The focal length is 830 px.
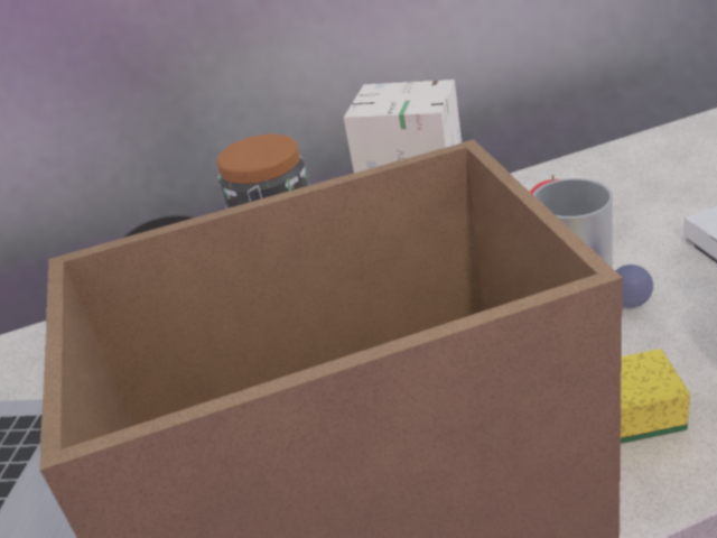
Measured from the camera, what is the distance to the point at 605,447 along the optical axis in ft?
1.625

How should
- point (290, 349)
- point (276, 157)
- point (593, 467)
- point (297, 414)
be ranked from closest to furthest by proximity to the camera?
point (297, 414) < point (593, 467) < point (290, 349) < point (276, 157)

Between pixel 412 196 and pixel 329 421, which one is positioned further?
pixel 412 196

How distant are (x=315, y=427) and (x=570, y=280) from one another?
17.1cm

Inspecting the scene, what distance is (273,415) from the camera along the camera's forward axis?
409mm

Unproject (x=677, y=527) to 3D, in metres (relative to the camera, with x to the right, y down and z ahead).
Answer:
(0.216, 0.175, 0.553)

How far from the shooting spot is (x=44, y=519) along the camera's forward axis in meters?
0.647

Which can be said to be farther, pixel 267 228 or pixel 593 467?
pixel 267 228

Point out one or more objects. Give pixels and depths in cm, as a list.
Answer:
- ball (635, 285): 72.8 cm

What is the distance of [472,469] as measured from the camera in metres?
0.470

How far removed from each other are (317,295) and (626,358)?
24.7cm

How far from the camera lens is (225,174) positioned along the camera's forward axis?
31.12 inches

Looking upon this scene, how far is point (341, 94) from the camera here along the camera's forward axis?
1.068 m

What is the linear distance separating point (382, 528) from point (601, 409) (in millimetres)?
143

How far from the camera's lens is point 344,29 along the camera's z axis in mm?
1028

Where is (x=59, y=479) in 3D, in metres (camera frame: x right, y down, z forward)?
(-0.138, 0.097, 0.392)

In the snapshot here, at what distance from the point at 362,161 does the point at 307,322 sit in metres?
0.152

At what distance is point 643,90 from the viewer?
121.6 cm
